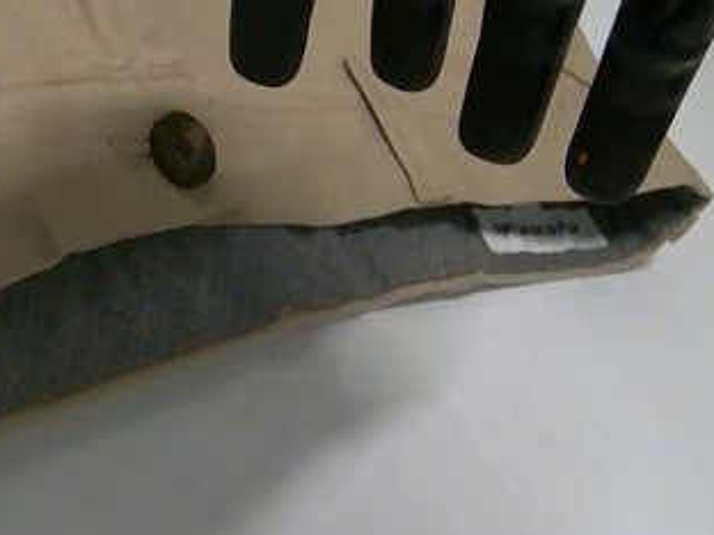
the dark button at <184, 147> depth estimate = 21 centimetres
the spot at pixel <310, 394> or the small white label at <543, 232> farther away = the small white label at <543, 232>
more remote of the spot at pixel <651, 444> and the spot at pixel <19, 264> = the spot at pixel <651, 444>
lens-to-spot at pixel <17, 369> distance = 16 centimetres
the spot at pixel <484, 472> distance from lens = 24 centimetres
